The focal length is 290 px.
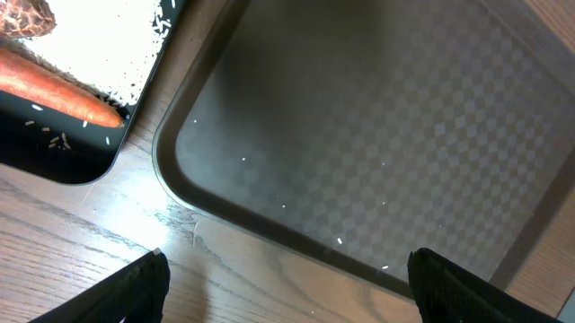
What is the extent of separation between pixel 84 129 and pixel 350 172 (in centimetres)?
21.8

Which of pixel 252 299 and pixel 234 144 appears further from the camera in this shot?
pixel 252 299

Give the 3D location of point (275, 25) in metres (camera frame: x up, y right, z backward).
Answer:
(0.108, -0.011, -0.230)

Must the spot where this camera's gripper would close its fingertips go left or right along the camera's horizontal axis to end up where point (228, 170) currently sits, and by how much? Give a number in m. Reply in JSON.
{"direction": "left", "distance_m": 0.050}

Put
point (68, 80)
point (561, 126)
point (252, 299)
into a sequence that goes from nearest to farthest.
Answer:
point (68, 80), point (252, 299), point (561, 126)

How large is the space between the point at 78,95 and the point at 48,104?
0.062ft

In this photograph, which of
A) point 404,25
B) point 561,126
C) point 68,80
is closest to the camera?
point 68,80

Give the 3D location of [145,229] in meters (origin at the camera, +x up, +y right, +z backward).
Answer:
(-0.055, -0.119, -0.240)

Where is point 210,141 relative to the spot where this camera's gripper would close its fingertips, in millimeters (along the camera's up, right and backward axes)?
(51, -63, -141)

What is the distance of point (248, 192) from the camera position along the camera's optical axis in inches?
9.93

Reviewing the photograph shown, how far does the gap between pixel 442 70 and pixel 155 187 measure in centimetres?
27.7

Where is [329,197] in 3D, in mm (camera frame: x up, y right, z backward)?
(-33, 37, -272)

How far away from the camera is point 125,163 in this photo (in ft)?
0.741

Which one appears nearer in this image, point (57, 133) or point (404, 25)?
point (57, 133)

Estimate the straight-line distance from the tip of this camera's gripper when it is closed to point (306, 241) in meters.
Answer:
0.186

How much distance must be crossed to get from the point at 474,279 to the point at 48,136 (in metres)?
0.260

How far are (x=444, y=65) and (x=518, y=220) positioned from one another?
0.696 feet

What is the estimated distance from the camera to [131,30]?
0.661 feet

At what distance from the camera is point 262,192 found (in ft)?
0.838

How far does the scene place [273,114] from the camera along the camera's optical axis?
0.244 meters

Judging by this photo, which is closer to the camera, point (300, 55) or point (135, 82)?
point (135, 82)

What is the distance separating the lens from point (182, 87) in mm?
219

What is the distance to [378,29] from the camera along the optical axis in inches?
9.86

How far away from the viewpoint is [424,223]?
0.305m

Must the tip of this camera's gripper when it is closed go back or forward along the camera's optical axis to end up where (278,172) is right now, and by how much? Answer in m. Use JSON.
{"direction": "forward", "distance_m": 0.160}

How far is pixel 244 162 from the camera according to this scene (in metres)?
0.246
